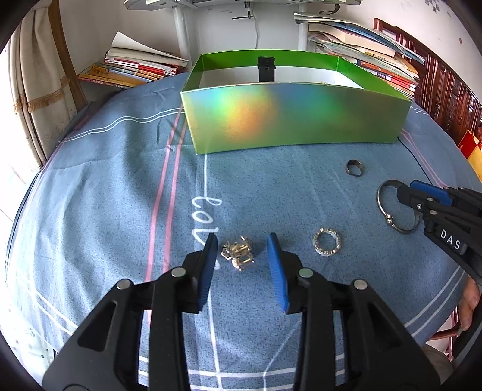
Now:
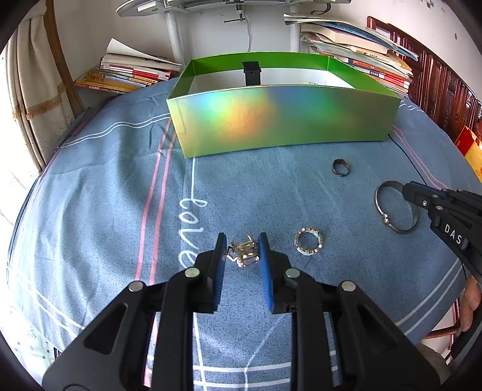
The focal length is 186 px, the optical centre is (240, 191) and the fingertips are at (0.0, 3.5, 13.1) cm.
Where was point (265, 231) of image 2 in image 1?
[279, 232]
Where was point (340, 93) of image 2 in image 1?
[350, 93]
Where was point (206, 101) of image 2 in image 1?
[220, 96]
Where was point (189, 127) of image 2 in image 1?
[202, 122]
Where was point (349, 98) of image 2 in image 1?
[359, 99]
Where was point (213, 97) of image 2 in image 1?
[227, 92]
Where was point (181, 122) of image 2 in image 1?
[194, 117]
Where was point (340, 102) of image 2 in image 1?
[351, 102]
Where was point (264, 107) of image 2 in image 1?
[277, 105]
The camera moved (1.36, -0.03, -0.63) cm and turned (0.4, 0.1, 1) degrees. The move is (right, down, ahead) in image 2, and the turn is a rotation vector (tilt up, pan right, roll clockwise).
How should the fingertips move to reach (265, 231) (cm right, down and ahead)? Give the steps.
In image 1: (279, 232)
Lens distortion: too large to triangulate
Depth by eye ≈ 14.2 cm
Right of the camera = (x - centre x) × depth / focal length = (265 - 240) × 14.2 / 186 = 1.9 cm
Down from the camera = (y - centre y) × depth / focal length = (231 - 191) × 14.2 / 186 = 3.1 cm
From the fingertips = (right, down, depth) - fingertips = (1.9, 3.1, 14.2) - (0.0, 3.5, 13.1) = (1.9, -0.4, 1.1) cm
Between the fingers? maybe
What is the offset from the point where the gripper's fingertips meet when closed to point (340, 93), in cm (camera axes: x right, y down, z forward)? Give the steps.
In image 1: (350, 93)
Lens distortion: too large to triangulate
Depth by eye ≈ 14.8 cm
Right of the camera ≈ 10.0 cm
Down from the camera ≈ -9.8 cm
From the fingertips = (right, down, depth) - fingertips = (10.0, -9.8, 14.8) - (0.0, 3.5, 13.1) = (10.0, -13.3, 1.7) cm
Between the fingers? no
